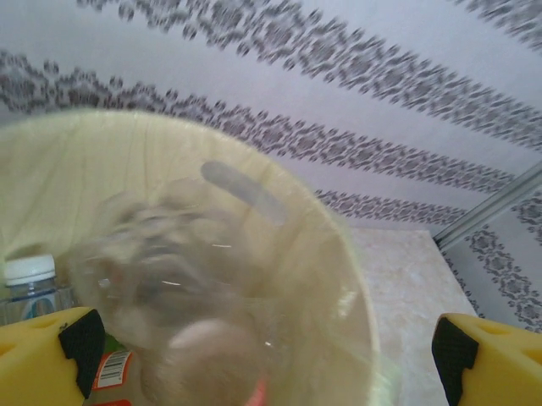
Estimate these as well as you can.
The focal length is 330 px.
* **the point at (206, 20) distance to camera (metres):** 0.328
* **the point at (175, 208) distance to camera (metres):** 0.326
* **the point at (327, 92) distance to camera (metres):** 0.438
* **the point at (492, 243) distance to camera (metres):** 0.810
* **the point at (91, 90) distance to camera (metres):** 0.357
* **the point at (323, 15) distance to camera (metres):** 0.352
